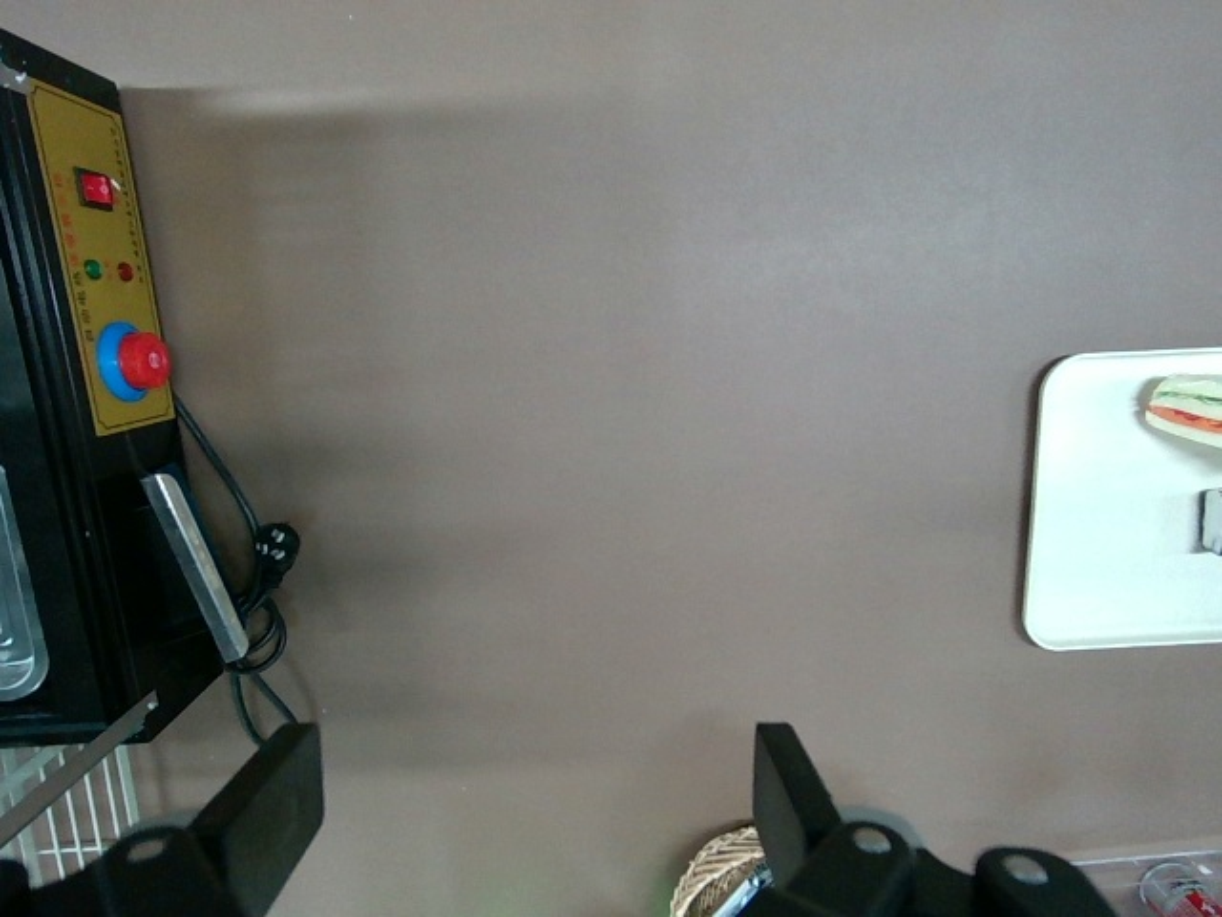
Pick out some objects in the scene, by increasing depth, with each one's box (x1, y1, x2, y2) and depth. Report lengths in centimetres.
- black machine: [743, 724, 1115, 917], 8.9 cm
- black machine: [0, 32, 246, 745], 47.3 cm
- white tray: [1023, 348, 1222, 650], 62.1 cm
- white wire rack: [0, 745, 139, 886], 62.8 cm
- wicker basket: [670, 825, 769, 917], 64.5 cm

